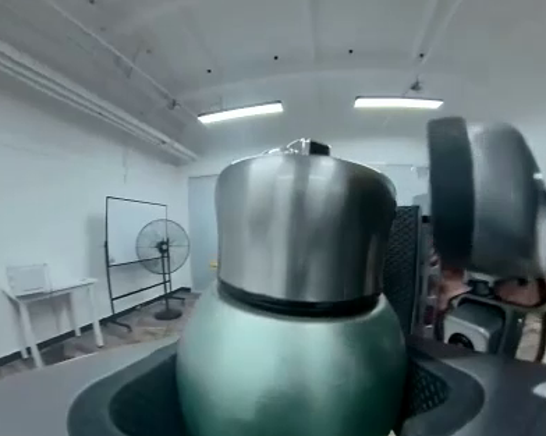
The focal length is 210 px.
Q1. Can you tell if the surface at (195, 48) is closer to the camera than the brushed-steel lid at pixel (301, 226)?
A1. No.

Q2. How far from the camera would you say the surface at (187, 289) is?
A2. ~4.02 m.

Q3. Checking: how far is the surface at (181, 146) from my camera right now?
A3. ~3.43 m.

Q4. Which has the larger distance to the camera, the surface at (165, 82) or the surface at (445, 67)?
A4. The surface at (165, 82).

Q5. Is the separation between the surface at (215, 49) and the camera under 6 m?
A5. Yes.

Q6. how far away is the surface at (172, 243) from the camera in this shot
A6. ~3.00 m.

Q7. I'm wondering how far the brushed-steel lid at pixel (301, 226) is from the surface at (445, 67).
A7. ~4.05 m.

